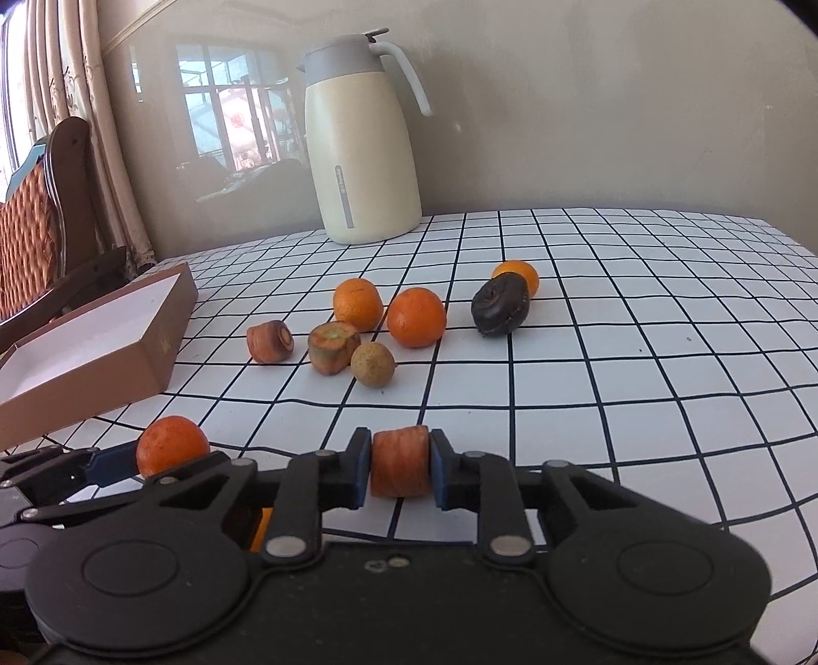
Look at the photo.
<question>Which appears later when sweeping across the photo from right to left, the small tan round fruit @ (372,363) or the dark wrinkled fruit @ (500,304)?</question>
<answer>the small tan round fruit</answer>
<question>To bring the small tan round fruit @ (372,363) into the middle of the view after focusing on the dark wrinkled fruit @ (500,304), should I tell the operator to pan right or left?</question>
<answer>left</answer>
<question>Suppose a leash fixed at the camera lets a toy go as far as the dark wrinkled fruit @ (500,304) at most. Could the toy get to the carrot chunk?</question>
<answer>yes</answer>
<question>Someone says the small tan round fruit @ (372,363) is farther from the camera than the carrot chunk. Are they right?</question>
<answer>yes</answer>
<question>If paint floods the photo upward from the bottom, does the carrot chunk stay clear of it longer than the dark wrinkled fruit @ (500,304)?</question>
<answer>no</answer>
